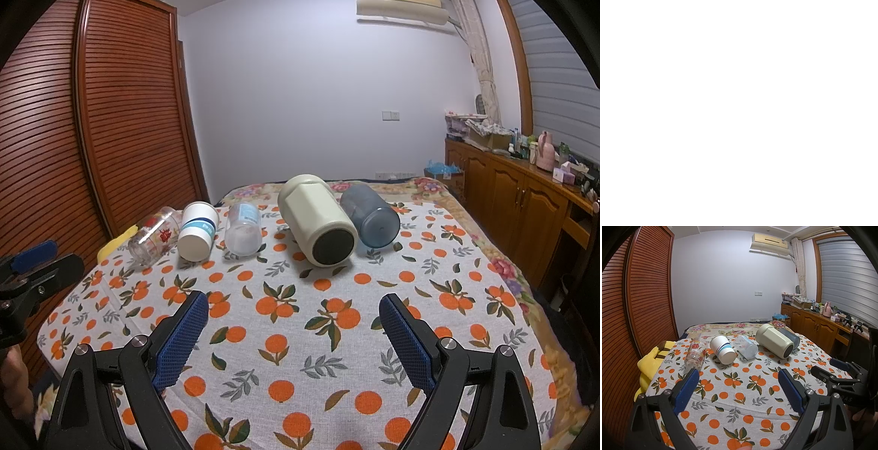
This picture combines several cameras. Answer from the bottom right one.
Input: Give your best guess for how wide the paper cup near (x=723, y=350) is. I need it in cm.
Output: 5.6 cm
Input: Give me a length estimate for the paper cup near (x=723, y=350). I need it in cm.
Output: 10.5 cm
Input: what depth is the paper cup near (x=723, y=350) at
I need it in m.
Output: 0.309 m
